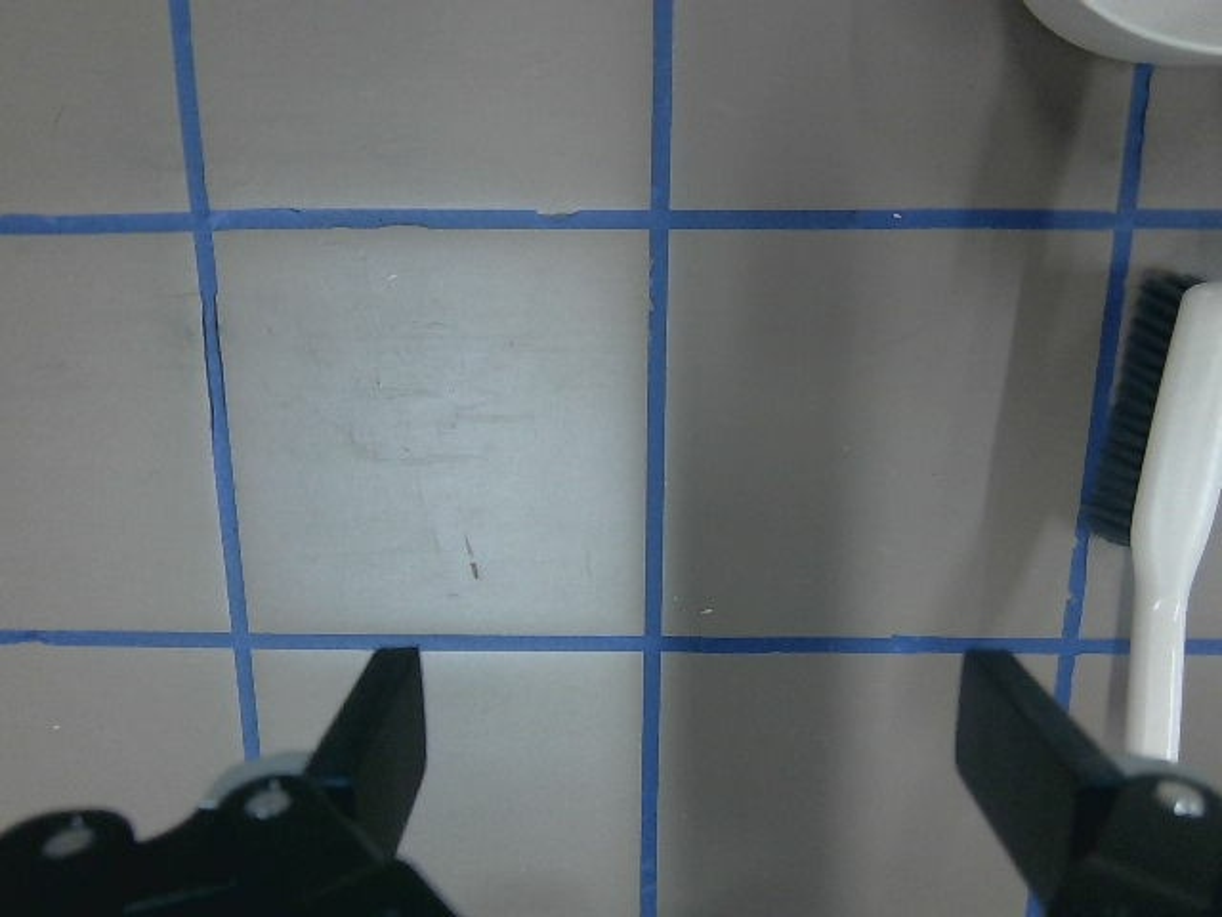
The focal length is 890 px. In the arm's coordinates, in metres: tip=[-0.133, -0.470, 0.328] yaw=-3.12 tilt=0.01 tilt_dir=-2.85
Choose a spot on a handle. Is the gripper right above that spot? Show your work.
Handle: pixel (1180, 469)
Spot straight below the gripper: (656, 402)
Gap right in the picture ≈ 0.253 m
Gap up in the picture ≈ -0.029 m
Picture right, in the arm's axes = (cos(yaw), sin(yaw)) = (cos(-3.12), sin(-3.12)) = (-1.000, -0.022)
Picture up, in the arm's axes = (-sin(yaw), cos(yaw)) = (0.022, -1.000)
Move = gap right * picture right + gap up * picture up = 0.253 * (-1.000, -0.022) + (-0.029) * (0.022, -1.000) = (-0.254, 0.023) m
Goal = tip + move = (-0.133, -0.470) + (-0.254, 0.023) = (-0.387, -0.447) m
Distance to move = sqrt((-0.254)^2 + 0.023^2) = 0.255 m
Lined up (within 0.02 m)? 0.255 >= 0.02, so no
